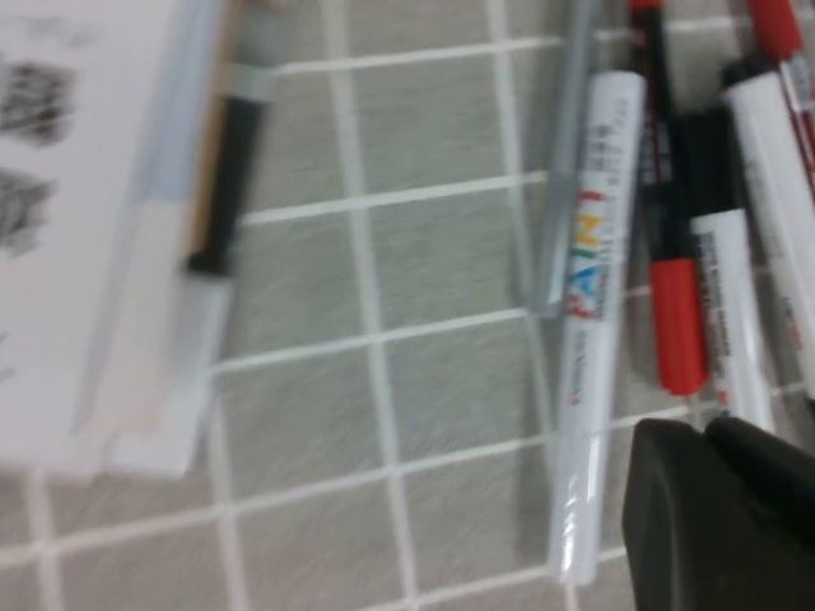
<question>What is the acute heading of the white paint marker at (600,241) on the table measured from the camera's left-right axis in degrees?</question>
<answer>84</answer>
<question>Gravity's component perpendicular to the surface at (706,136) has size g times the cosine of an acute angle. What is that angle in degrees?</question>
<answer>7</answer>
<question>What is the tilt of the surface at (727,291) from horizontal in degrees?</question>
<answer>29</answer>
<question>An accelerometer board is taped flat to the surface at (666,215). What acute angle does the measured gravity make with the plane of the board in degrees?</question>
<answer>78</answer>
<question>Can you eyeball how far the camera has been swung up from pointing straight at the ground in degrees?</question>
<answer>10</answer>
